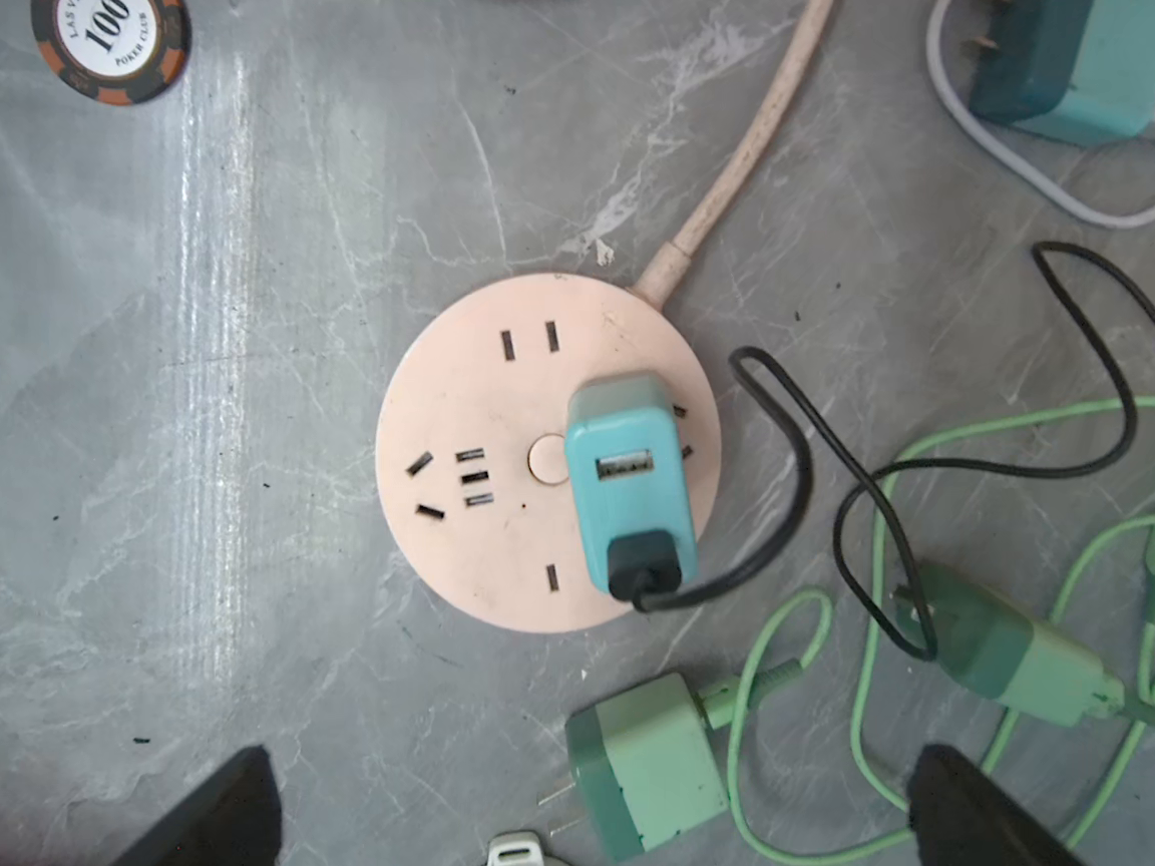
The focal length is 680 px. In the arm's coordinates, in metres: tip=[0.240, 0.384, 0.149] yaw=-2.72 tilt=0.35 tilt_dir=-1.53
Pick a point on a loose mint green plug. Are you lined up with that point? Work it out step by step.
Loose mint green plug: at (650, 775)
Spot straight below the gripper: (553, 531)
Offset right in the picture ≈ 0.031 m
Offset up in the picture ≈ -0.080 m
Picture right, in the arm's axes = (cos(yaw), sin(yaw)) = (cos(-2.72), sin(-2.72)) = (-0.912, -0.409)
Picture up, in the arm's axes = (-sin(yaw), cos(yaw)) = (0.409, -0.912)
Move = offset right × picture right + offset up × picture up = 0.031 × (-0.912, -0.409) + (-0.080) × (0.409, -0.912) = (-0.061, 0.060) m
Goal = tip + move = (0.240, 0.384) + (-0.061, 0.060) = (0.179, 0.444) m
Length of the move = √((-0.061)² + 0.060²) = 0.086 m
Lined up (within 0.02 m)? 0.086 ≥ 0.02, so no
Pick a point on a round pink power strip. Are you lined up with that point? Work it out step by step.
Round pink power strip: at (487, 460)
Spot straight below the gripper: (553, 531)
Offset right in the picture ≈ -0.018 m
Offset up in the picture ≈ 0.020 m
Picture right, in the arm's axes = (cos(yaw), sin(yaw)) = (cos(-2.72), sin(-2.72)) = (-0.912, -0.409)
Picture up, in the arm's axes = (-sin(yaw), cos(yaw)) = (0.409, -0.912)
Move = offset right × picture right + offset up × picture up = -0.018 × (-0.912, -0.409) + 0.020 × (0.409, -0.912) = (0.025, -0.011) m
Goal = tip + move = (0.240, 0.384) + (0.025, -0.011) = (0.265, 0.373) m
Length of the move = √(0.025² + (-0.011)²) = 0.027 m
Lined up (within 0.02 m)? 0.027 ≥ 0.02, so no
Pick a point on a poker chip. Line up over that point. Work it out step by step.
Poker chip: at (109, 21)
Spot straight below the gripper: (553, 531)
Offset right in the picture ≈ -0.122 m
Offset up in the picture ≈ 0.134 m
Picture right, in the arm's axes = (cos(yaw), sin(yaw)) = (cos(-2.72), sin(-2.72)) = (-0.912, -0.409)
Picture up, in the arm's axes = (-sin(yaw), cos(yaw)) = (0.409, -0.912)
Move = offset right × picture right + offset up × picture up = -0.122 × (-0.912, -0.409) + 0.134 × (0.409, -0.912) = (0.166, -0.072) m
Goal = tip + move = (0.240, 0.384) + (0.166, -0.072) = (0.406, 0.312) m
Length of the move = √(0.166² + (-0.072)²) = 0.181 m
Lined up before the move (within 0.02 m)? 0.181 ≥ 0.02, so no
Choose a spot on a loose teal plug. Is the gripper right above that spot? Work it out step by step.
Loose teal plug: at (1080, 54)
Spot straight below the gripper: (553, 531)
Offset right in the picture ≈ 0.152 m
Offset up in the picture ≈ 0.128 m
Picture right, in the arm's axes = (cos(yaw), sin(yaw)) = (cos(-2.72), sin(-2.72)) = (-0.912, -0.409)
Picture up, in the arm's axes = (-sin(yaw), cos(yaw)) = (0.409, -0.912)
Move = offset right × picture right + offset up × picture up = 0.152 × (-0.912, -0.409) + 0.128 × (0.409, -0.912) = (-0.086, -0.179) m
Goal = tip + move = (0.240, 0.384) + (-0.086, -0.179) = (0.154, 0.205) m
Length of the move = √((-0.086)² + (-0.179)²) = 0.199 m
Lined up (within 0.02 m)? 0.199 ≥ 0.02, so no
